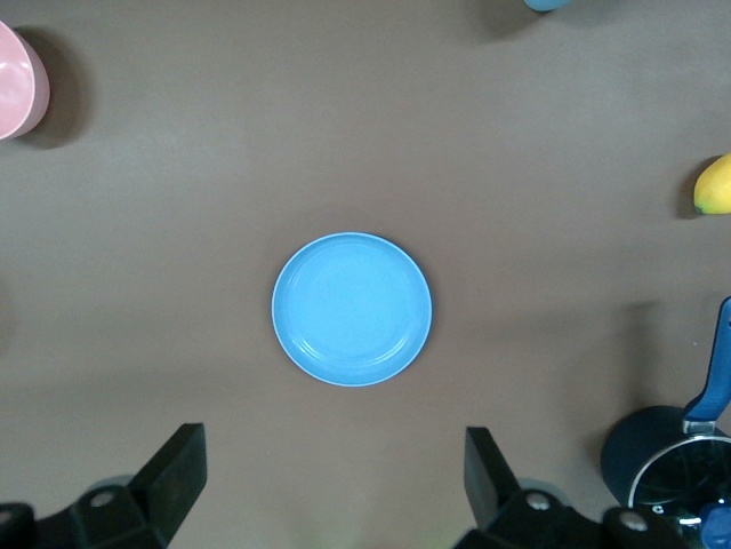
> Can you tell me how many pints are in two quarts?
There are four pints in two quarts.
> With the gripper opened to 99 millimetres, will the blue plate at pixel (351, 309) fit between the fingers?
No
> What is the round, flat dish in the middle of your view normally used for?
It is normally used for serving or holding food.
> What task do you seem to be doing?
Handling kitchen items on a flat surface
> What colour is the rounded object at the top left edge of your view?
Light pink
